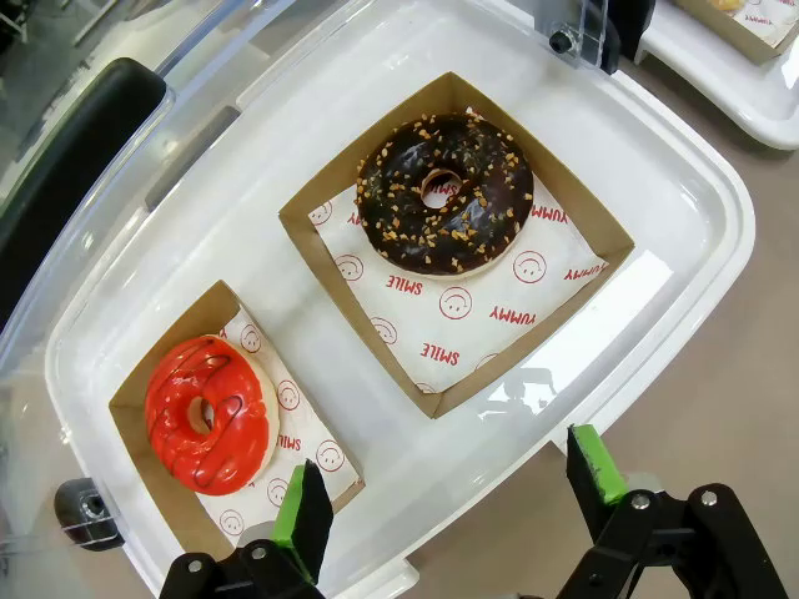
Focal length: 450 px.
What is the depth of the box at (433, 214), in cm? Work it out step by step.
Physical span ≈ 14.8 cm
Edges: (365, 132), (540, 342)
Span in pixels = √((540 − 365)² + (342 − 132)²) = 273 px
Distance from the camera = focal length × physical span / span in pixels = 450 × 14.8 / 273 = 24.4 cm
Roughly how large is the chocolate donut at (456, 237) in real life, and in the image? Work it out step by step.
Physical span ≈ 9.1 cm
Edges: (357, 194), (532, 194)
Span in pixels = 532 − 357 = 175 px
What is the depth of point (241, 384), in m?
0.233
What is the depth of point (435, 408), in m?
0.233
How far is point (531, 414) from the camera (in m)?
0.223
